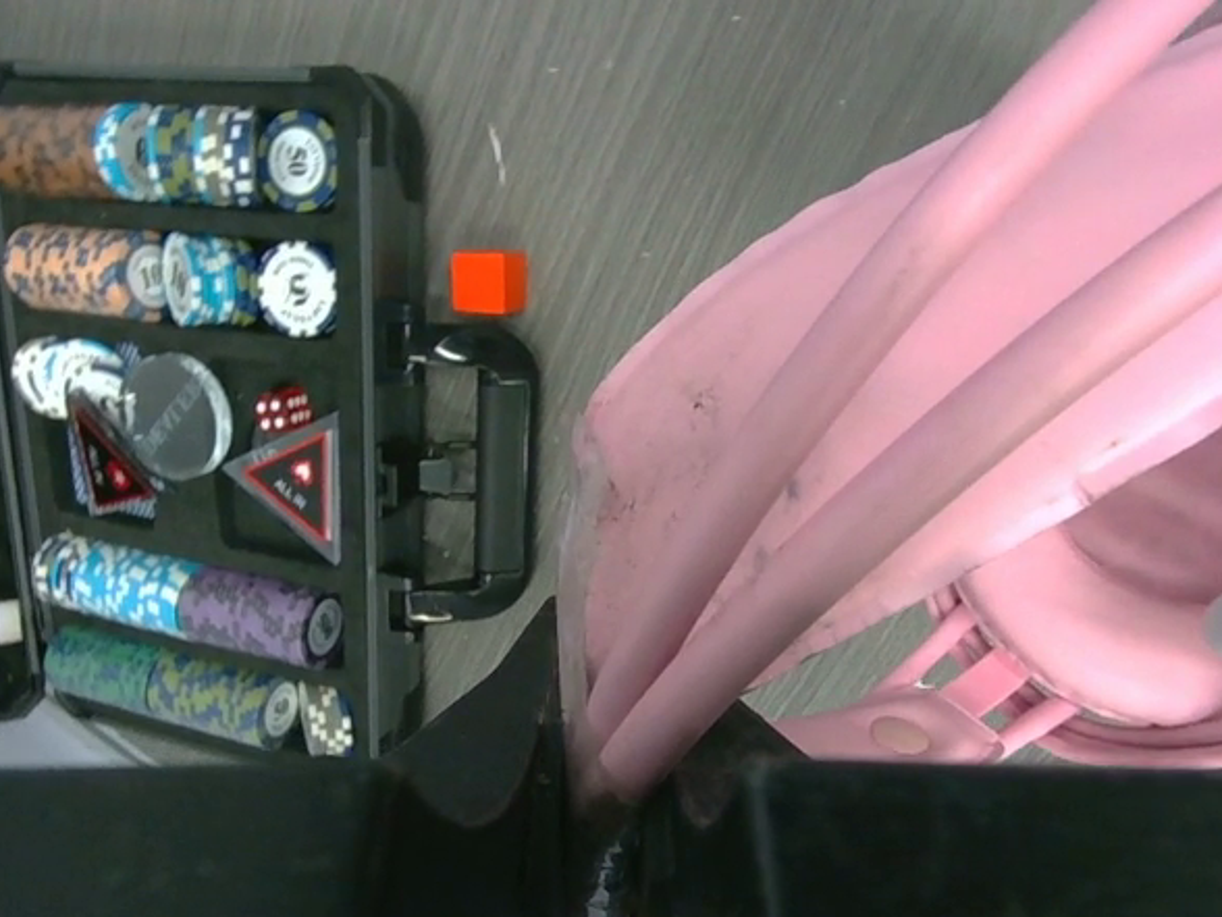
in this photo, which way does the pink headband have to slide to end up at the small red cube located at (487, 279): right or left?
A: right
B: left
B
depth check: moving the pink headband to the small red cube located at (487, 279), does it go closer to the camera or farther from it?
A: closer
B: farther
B
Considering the gripper fingers open to 2.7 in, is the small red cube located at (487, 279) too wide to fit between them?
A: No
B: Yes
A
